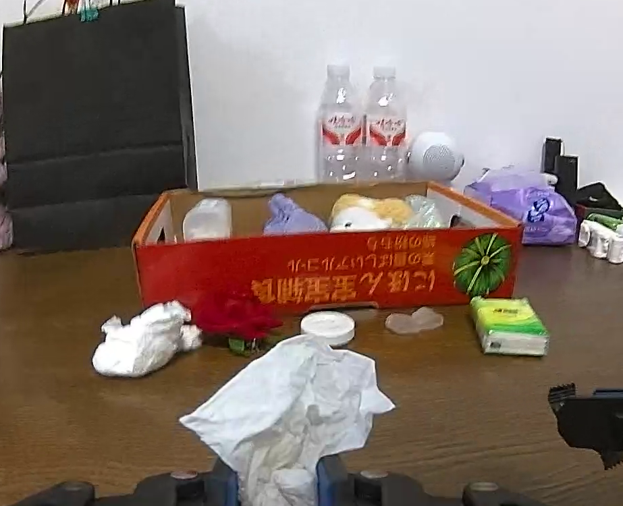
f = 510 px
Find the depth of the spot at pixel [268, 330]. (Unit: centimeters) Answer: 37.1 centimeters
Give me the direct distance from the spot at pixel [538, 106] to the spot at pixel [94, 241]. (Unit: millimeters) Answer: 721 millimeters
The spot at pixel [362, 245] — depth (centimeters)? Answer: 39.6 centimeters
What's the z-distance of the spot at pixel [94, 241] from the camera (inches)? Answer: 24.7 inches
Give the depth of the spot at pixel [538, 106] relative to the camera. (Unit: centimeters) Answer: 76.7 centimeters
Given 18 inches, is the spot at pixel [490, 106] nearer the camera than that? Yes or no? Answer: no
